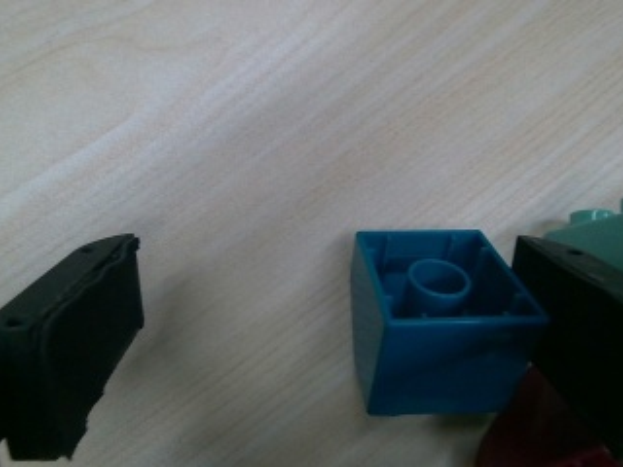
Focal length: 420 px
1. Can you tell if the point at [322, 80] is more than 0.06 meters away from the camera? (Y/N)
Y
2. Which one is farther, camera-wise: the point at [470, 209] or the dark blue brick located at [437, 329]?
the point at [470, 209]
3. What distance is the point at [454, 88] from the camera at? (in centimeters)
about 12.3 centimeters
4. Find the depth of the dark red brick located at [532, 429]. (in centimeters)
about 9.2 centimeters
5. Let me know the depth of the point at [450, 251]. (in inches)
about 3.7 inches
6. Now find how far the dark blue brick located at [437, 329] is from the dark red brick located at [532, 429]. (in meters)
about 0.039 meters
